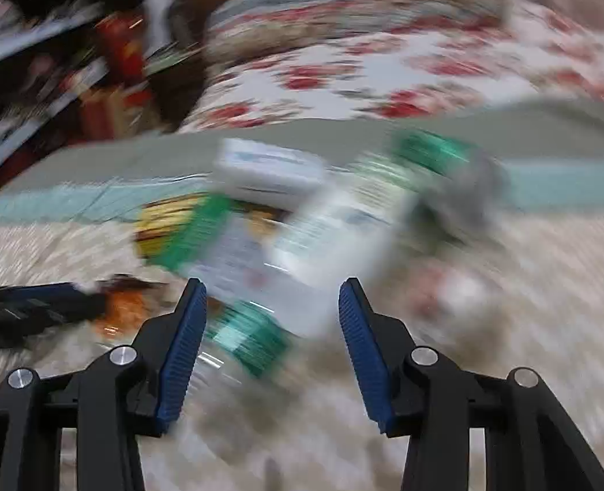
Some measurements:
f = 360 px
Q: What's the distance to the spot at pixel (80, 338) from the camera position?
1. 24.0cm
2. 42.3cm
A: 1. 24.0cm
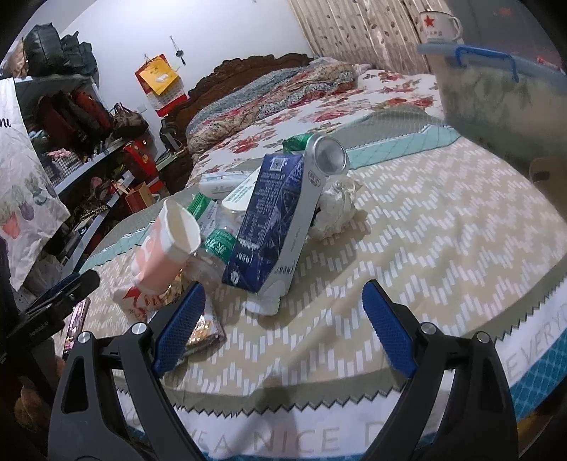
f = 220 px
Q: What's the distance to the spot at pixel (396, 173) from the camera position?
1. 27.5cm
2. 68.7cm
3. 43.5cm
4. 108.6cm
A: 1. 27.5cm
